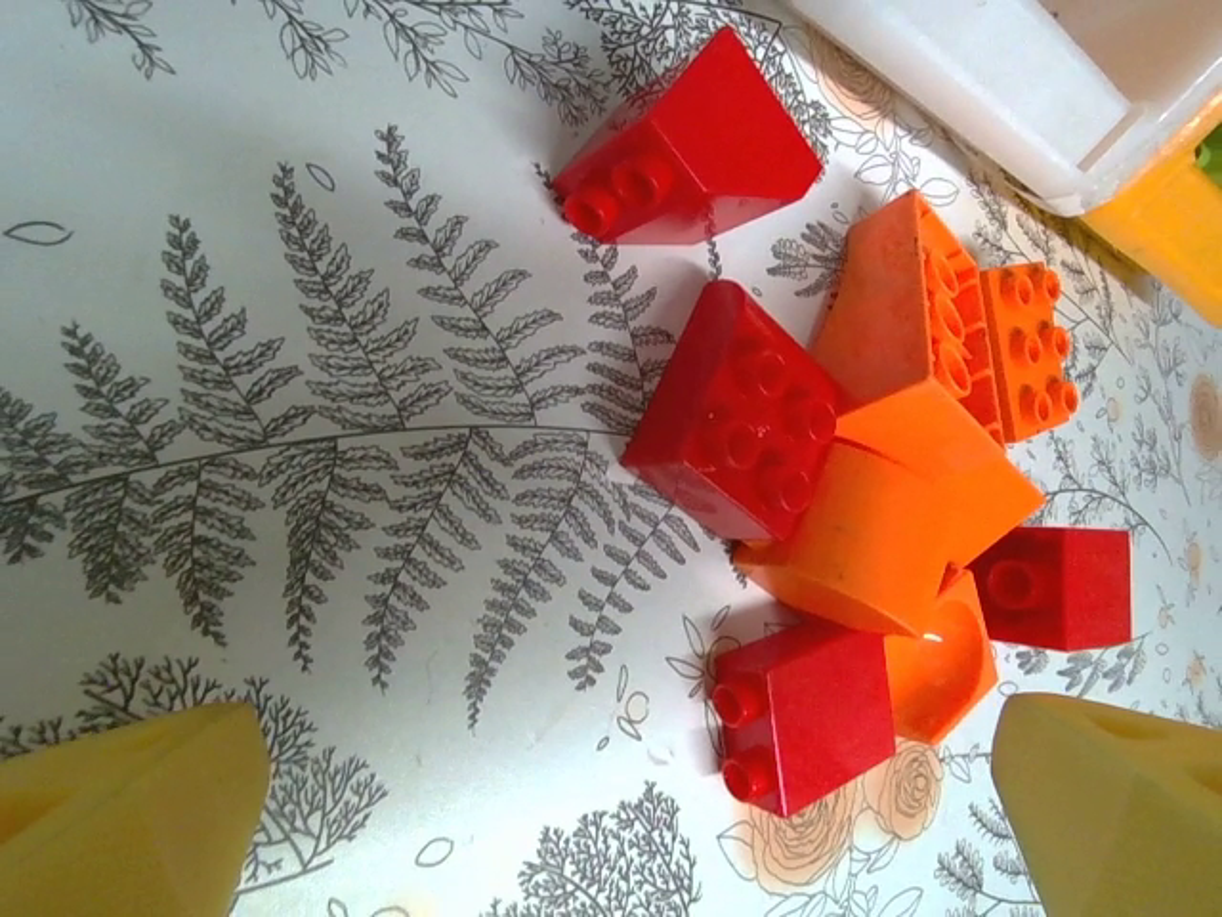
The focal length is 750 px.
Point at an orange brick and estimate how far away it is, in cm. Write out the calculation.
Position in the image: (863, 562)
Endpoints: (816, 613), (892, 461)
Size in the image = √((892 − 816)² + (613 − 461)²) = 170 px
Actual size ≈ 3.7 cm
Depth = focal length × actual size / size in the image = 750 × 3.7 / 170 = 16.3 cm
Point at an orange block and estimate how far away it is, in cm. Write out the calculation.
Position in the image: (1037, 400)
Endpoints: (1018, 264), (1043, 430)
Size in the image = √((1043 − 1018)² + (430 − 264)²) = 168 px
Actual size ≈ 4.6 cm
Depth = focal length × actual size / size in the image = 750 × 4.6 / 168 = 20.5 cm
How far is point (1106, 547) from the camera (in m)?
0.200
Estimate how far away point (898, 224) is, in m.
0.180
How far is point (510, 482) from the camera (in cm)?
13.5
